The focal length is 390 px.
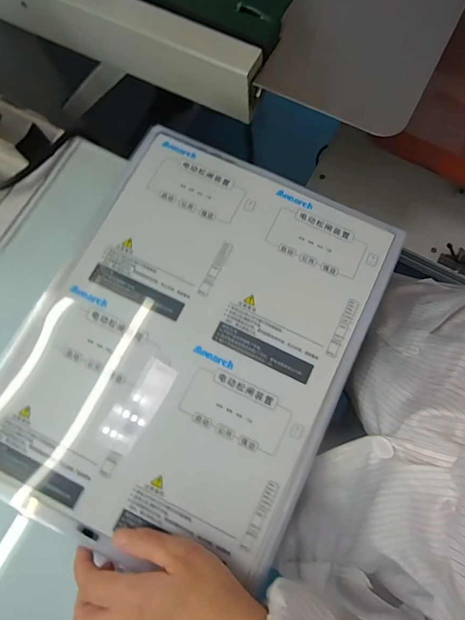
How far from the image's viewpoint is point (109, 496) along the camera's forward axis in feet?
1.097

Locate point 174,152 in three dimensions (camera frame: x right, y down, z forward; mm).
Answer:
(-60, -166, 418)

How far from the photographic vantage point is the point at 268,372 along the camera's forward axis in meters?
0.353

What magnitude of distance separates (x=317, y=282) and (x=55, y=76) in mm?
750

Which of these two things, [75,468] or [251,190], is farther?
[251,190]

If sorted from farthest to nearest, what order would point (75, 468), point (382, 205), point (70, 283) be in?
point (382, 205)
point (70, 283)
point (75, 468)

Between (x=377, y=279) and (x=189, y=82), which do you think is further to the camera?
(x=189, y=82)

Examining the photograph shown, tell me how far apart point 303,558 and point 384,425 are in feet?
0.659

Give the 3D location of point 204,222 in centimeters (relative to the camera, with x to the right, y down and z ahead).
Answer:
(-2.7, -8.7, 39.3)

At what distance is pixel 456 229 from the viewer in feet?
2.417

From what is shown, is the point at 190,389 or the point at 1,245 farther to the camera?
the point at 1,245

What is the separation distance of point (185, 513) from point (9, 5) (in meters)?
0.663

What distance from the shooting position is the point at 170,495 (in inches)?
12.97

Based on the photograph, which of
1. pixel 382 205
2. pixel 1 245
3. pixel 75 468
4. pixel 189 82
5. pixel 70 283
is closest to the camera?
pixel 75 468

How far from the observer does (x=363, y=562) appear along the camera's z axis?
12.56 inches

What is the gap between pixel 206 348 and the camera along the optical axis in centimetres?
36.0

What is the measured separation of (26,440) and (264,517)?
8.61 inches

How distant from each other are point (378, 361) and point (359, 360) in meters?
0.024

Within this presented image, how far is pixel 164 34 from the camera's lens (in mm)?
452

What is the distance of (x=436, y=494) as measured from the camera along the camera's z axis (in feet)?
0.867

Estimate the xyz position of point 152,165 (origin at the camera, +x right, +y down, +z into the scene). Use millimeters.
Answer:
(-81, -150, 413)

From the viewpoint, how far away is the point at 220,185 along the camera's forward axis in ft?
1.325

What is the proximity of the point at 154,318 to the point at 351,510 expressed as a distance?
0.255 m
